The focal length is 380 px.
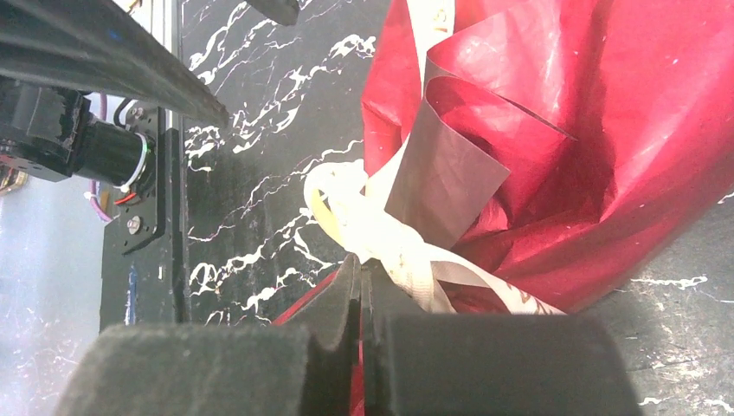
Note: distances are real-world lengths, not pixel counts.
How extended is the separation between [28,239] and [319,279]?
580 mm

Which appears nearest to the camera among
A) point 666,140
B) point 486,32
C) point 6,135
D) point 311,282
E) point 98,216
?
point 666,140

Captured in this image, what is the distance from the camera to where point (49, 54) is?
0.121 metres

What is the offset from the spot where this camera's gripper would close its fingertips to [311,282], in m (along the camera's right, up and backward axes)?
(-0.030, -0.030, -0.105)

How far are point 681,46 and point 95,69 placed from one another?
0.179 metres

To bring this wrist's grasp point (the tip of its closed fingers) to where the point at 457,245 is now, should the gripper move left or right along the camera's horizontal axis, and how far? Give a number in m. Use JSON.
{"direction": "right", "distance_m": 0.042}

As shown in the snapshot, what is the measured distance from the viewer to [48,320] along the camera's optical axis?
18.06 inches

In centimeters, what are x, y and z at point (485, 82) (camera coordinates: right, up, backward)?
(4.7, 5.2, -15.0)

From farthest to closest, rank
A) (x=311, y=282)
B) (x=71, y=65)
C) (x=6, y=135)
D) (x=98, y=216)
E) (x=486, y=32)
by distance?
(x=98, y=216) → (x=6, y=135) → (x=311, y=282) → (x=486, y=32) → (x=71, y=65)

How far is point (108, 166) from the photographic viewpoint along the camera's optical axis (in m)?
0.377

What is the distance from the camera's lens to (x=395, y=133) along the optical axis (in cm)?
19.6

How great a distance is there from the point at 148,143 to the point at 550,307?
42.5 cm

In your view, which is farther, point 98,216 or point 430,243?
point 98,216

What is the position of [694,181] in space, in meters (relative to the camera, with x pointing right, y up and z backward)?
(0.093, 0.009, -0.105)

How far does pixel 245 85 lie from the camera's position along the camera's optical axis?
1.164ft

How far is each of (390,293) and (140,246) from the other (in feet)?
1.228

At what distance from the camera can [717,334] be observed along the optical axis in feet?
0.468

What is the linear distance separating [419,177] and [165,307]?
30.7 centimetres

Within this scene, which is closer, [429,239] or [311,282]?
[429,239]

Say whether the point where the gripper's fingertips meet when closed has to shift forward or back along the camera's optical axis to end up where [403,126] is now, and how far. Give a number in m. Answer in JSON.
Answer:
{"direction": "forward", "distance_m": 0.043}

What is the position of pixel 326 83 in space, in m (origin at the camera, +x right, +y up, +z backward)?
(-0.032, 0.100, -0.294)

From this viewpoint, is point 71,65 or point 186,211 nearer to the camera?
point 71,65

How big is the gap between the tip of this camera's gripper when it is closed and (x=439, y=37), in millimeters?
104

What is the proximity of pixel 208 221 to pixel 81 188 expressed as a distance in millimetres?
305

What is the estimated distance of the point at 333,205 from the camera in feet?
0.471

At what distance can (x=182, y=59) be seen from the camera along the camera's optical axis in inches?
17.40

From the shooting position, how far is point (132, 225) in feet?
1.270
